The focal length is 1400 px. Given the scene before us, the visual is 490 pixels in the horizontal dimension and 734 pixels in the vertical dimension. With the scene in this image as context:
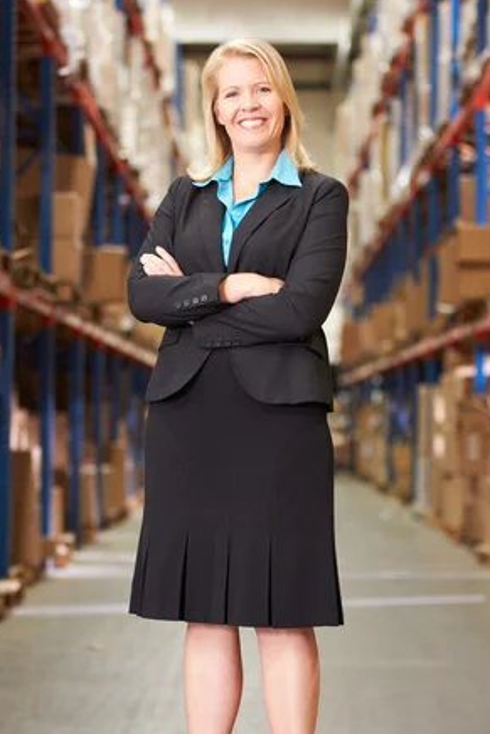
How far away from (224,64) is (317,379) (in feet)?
2.32

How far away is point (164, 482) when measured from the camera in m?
2.93

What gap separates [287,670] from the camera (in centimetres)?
290

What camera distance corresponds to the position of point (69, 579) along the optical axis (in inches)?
328

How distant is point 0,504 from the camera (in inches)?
285

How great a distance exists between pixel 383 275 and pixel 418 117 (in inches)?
253

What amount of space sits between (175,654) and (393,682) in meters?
1.03

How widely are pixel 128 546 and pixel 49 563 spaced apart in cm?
162

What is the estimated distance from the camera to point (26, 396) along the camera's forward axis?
34.7 ft

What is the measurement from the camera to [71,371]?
34.2ft

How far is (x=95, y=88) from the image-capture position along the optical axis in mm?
10056

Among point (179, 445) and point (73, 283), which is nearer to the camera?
point (179, 445)

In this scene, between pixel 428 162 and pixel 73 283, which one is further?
pixel 428 162

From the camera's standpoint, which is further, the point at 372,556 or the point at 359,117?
the point at 359,117

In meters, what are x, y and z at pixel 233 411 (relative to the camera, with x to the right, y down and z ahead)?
(-0.02, 0.09, 2.90)

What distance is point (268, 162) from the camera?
10.0 ft

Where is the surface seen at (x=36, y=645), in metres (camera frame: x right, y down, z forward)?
(-0.89, 1.19, 5.95)

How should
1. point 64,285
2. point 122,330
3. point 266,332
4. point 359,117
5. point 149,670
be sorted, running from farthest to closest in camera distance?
point 359,117
point 122,330
point 64,285
point 149,670
point 266,332

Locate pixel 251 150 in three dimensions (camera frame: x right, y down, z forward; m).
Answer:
(0.01, -0.47, 3.03)

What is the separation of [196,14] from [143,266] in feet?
66.8

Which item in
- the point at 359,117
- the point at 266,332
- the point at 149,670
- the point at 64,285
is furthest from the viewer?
the point at 359,117

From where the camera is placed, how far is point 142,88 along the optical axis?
14248mm

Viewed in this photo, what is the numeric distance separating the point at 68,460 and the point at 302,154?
7.55m
